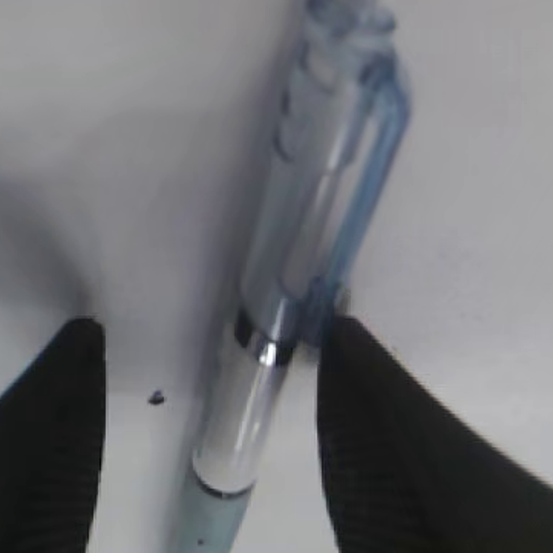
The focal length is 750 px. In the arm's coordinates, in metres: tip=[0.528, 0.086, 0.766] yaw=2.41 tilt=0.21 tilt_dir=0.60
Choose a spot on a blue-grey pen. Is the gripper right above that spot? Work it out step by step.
Blue-grey pen: pixel (342, 120)
Going straight down, the gripper lands at: (214, 363)
Offset right in the picture: about 0.016 m
Offset up in the picture: about 0.045 m
Picture right, in the arm's axes = (cos(yaw), sin(yaw)) = (cos(2.41), sin(2.41)) = (-0.744, 0.668)
Picture up, in the arm's axes = (-sin(yaw), cos(yaw)) = (-0.668, -0.744)
Move = offset right * picture right + offset up * picture up = 0.016 * (-0.744, 0.668) + 0.045 * (-0.668, -0.744) = (-0.042, -0.023) m
Goal = tip + move = (0.528, 0.086) + (-0.042, -0.023) = (0.486, 0.063) m
Length of the move = sqrt((-0.042)^2 + (-0.023)^2) = 0.048 m
Lined up (within 0.02 m)? 0.048 >= 0.02, so no
